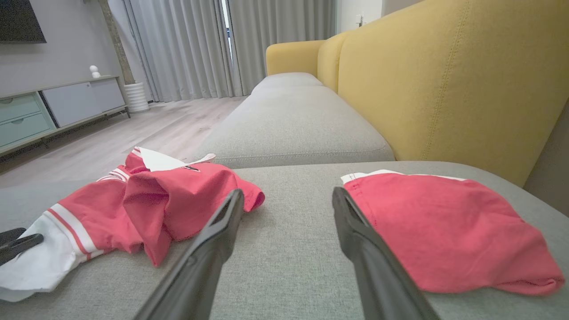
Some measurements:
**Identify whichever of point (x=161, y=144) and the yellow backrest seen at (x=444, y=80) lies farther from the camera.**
point (x=161, y=144)

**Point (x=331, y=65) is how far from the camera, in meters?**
1.513 m

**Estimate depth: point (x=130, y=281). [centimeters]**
20.5 cm

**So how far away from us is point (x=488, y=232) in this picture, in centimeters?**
18.6 cm

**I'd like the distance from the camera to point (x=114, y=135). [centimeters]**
202.0 cm

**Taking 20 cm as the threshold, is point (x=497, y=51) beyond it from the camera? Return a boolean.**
true

